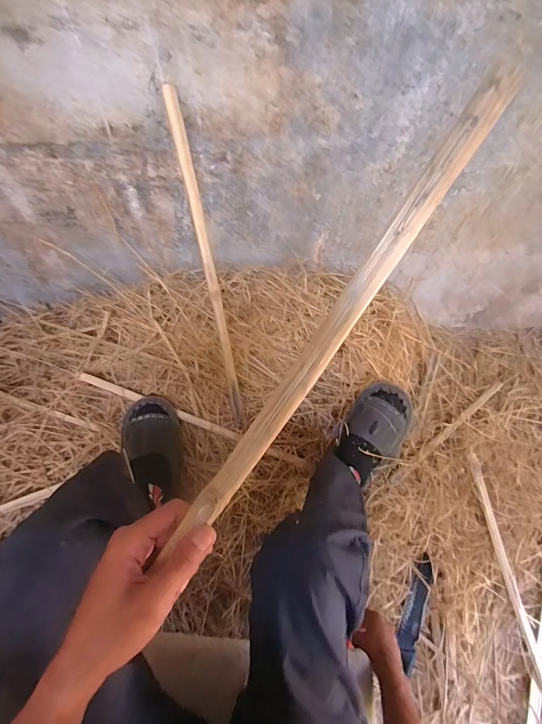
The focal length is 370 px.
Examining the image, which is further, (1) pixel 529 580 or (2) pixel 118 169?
(1) pixel 529 580

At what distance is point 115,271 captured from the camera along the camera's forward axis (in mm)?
944

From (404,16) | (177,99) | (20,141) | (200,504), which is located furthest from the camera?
(20,141)

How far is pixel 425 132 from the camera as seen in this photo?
0.663 meters

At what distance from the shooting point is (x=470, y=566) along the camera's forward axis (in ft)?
2.629

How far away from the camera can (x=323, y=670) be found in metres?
0.361

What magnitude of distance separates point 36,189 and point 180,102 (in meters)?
0.361

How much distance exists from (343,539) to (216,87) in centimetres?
69.2

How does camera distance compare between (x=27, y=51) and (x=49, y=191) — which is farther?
(x=49, y=191)

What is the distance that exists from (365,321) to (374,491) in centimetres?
39.6

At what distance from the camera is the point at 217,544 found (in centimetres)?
78.4

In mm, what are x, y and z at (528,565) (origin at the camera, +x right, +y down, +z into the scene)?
(571, 451, 826)

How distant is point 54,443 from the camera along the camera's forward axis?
894 millimetres

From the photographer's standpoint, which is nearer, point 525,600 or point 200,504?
point 200,504

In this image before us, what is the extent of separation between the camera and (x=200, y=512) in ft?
0.981

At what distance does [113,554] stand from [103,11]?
0.689m

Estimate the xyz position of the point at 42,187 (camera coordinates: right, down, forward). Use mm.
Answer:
(-461, -353, 752)

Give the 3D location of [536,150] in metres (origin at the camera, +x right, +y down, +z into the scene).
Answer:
(0.489, -0.390, 0.686)

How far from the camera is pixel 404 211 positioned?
0.778 ft

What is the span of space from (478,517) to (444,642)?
10.21 inches

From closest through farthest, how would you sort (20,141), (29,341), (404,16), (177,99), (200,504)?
(200,504) < (404,16) < (177,99) < (20,141) < (29,341)

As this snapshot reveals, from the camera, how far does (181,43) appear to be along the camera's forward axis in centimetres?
55.4

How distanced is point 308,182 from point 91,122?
0.407m
